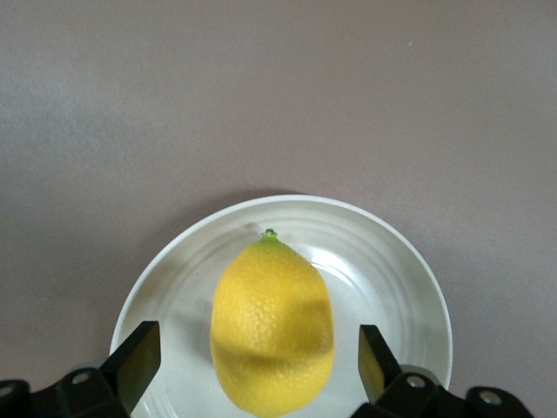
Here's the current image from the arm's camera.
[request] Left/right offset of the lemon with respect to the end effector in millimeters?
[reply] right 6 millimeters
